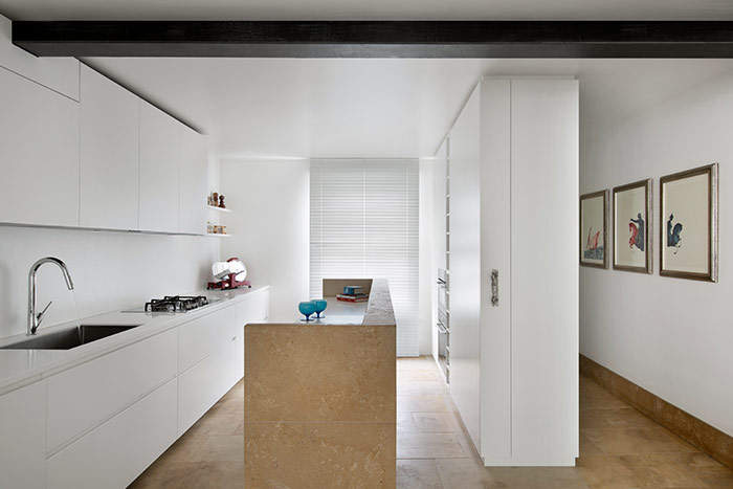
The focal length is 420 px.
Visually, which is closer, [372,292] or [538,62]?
[538,62]

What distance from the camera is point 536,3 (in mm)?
1895

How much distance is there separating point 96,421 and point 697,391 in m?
3.73

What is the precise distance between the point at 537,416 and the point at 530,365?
12.5 inches

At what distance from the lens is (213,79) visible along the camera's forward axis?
2771mm

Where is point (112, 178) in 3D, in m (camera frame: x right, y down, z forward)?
(-1.60, -0.41, 2.67)

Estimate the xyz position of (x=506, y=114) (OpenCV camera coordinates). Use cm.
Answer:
(88, -82, 267)

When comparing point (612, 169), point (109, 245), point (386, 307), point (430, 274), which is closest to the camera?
point (386, 307)

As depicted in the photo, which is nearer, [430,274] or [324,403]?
[324,403]

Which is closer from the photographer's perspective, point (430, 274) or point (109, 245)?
point (109, 245)

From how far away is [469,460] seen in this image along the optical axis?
2795mm

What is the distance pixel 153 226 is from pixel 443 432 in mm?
2676

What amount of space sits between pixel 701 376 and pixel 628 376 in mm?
863

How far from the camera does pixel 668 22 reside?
80.4 inches

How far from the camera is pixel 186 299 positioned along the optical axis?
3.46m

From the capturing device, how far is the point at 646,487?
8.11 feet

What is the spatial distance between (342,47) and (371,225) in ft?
11.0

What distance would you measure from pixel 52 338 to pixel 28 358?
0.62m

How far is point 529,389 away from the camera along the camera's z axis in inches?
105

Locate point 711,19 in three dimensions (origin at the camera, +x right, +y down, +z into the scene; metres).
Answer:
(1.65, -1.08, 2.04)

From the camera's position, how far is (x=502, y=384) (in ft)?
8.73

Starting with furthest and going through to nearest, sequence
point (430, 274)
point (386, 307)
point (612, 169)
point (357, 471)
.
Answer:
point (430, 274), point (612, 169), point (386, 307), point (357, 471)

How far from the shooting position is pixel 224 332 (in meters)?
3.89
